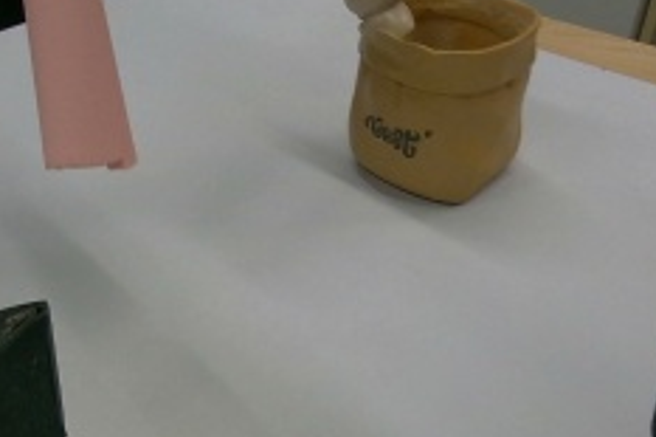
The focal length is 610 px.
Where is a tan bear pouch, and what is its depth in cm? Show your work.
Position in the image: (443, 88)
Edges: (359, 62), (525, 92)
Size in the image = √((525 - 359)² + (92 - 62)²) = 169 px
Real size ≈ 7.5 cm
Depth = focal length · real size / size in the image = 610 · 7.5 / 169 = 27.1 cm
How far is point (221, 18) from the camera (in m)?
0.488
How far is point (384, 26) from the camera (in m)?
0.262
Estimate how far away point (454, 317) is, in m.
0.245
